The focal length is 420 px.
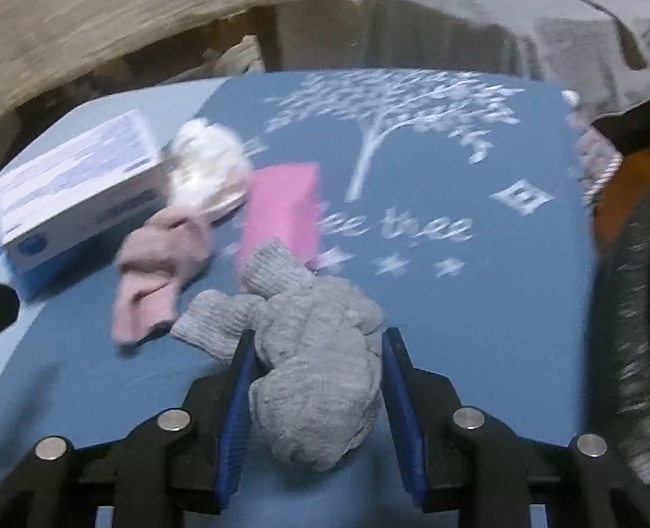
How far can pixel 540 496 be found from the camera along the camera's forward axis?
6.6cm

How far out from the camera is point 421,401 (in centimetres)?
8.6

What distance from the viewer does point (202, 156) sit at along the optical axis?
22.9 centimetres

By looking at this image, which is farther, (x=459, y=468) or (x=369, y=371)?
(x=369, y=371)

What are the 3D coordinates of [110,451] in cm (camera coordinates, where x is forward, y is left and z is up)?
(7.2, 4.4, -3.9)

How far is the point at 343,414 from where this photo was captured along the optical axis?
93 mm

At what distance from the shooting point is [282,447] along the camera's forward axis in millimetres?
94

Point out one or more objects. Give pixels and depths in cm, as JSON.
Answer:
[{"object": "blue counter", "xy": [456, 313], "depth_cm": 17.1}]

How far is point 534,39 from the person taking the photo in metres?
0.602

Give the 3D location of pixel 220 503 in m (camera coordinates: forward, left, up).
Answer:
(0.065, 0.018, -0.043)

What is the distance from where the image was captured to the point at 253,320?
0.388 feet

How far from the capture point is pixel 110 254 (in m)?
0.238

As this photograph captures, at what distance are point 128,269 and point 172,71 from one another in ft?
7.292

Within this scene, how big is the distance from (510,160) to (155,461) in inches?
9.48

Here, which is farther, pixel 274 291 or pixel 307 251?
pixel 307 251

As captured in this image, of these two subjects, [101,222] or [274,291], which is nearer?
[274,291]

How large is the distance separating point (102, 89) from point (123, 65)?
0.201 m

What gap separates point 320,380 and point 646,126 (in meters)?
1.316
